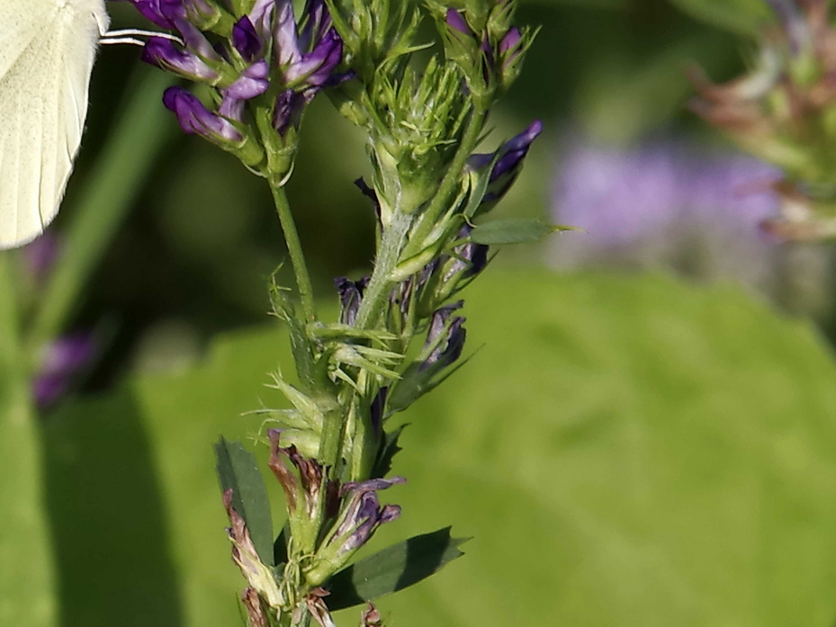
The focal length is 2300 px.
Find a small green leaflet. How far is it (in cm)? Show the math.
Position in the image: (394, 568)
Opposite edges: (327, 598), (465, 540)
Apparent size = sqrt((465 - 327)**2 + (598 - 540)**2) = 150 px
Real size ~ 1.2 cm
Distance from the camera = focal length * real size / apparent size = 2300 * 1.2 / 150 = 18.4 cm
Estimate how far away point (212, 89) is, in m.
0.195
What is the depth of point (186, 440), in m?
0.268
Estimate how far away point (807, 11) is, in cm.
25.2
